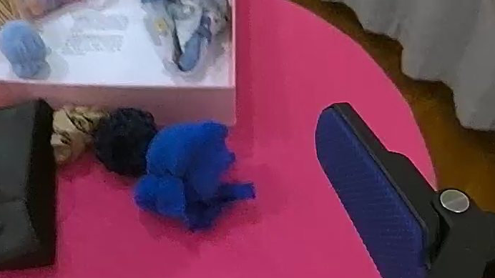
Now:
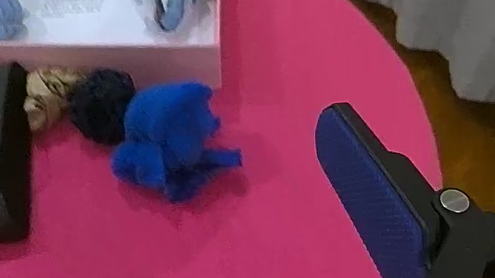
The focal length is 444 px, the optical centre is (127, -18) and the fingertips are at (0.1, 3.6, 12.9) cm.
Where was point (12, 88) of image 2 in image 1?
[39, 124]
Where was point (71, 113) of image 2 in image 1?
[95, 148]
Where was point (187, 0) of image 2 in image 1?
[203, 42]
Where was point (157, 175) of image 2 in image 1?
[177, 206]
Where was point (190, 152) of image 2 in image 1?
[207, 186]
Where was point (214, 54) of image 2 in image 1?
[230, 94]
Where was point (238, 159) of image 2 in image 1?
[252, 191]
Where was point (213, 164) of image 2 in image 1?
[229, 196]
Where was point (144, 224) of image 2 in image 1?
[164, 251]
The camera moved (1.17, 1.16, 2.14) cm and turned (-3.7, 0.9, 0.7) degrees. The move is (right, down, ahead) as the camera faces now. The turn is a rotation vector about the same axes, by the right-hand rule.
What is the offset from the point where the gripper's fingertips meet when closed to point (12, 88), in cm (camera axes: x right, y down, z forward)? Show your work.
Match in image 1: (39, 124)
Lens distortion: small
Without the rotation = (39, 124) rotated by (3.7, -0.9, -0.7) degrees = (35, 94)
Disparity in x = 35 - 12 = 23 px
Pixels from centre = 35 - 127 = -92 px
Depth = (focal length * move right - pixels from centre * move ahead) / disparity = (444 * 1.17 - (-92) * 2.14) / 23 = (519.48 - (-196.88)) / 23 = 716.36 / 23 = 31.1 cm
Right of the camera ~ -8.5 cm
Down from the camera ~ 7.8 cm
From the fingertips = (right, down, depth) - fingertips = (-8.5, 7.8, 31.1) - (0.1, 3.6, 12.9) = (-8.6, 4.2, 18.2) cm
Would the fingertips close on that exact spot? no
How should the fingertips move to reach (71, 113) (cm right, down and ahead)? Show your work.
Match in image 1: (95, 148)
Lens distortion: small
Without the rotation = (95, 148) rotated by (3.7, -0.9, -0.7) degrees = (91, 117)
Disparity in x = 91 - 71 = 20 px
Pixels from centre = 91 - 127 = -36 px
Depth = (focal length * move right - pixels from centre * move ahead) / disparity = (444 * 1.17 - (-36) * 2.14) / 20 = (519.48 - (-77.04)) / 20 = 596.52 / 20 = 29.8 cm
Right of the camera ~ -4.0 cm
Down from the camera ~ 9.1 cm
From the fingertips = (right, down, depth) - fingertips = (-4.0, 9.1, 29.8) - (0.1, 3.6, 12.9) = (-4.1, 5.5, 16.9) cm
Would the fingertips close on that exact spot? no
